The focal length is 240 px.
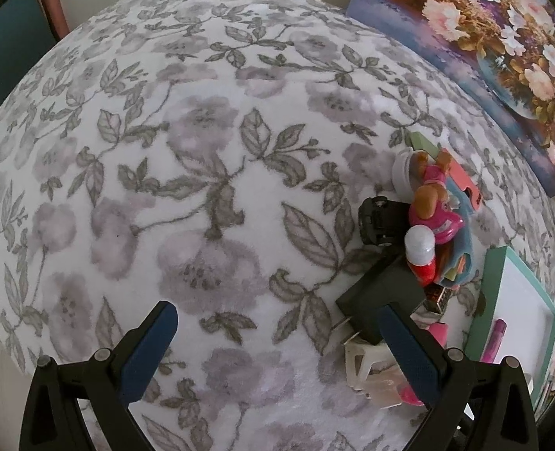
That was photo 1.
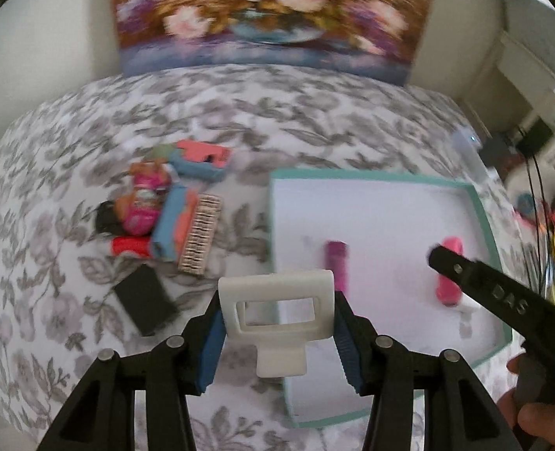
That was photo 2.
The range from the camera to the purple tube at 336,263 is 212 mm.
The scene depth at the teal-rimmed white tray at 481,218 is 244 mm.
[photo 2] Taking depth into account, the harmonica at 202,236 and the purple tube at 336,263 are 125 mm apart.
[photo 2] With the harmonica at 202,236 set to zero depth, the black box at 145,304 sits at -41 mm.
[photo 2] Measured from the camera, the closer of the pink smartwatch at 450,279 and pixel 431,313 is the pink smartwatch at 450,279.
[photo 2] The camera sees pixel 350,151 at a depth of 291 mm.
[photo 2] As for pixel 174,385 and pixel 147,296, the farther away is pixel 147,296.
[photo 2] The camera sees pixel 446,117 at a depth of 382 mm.
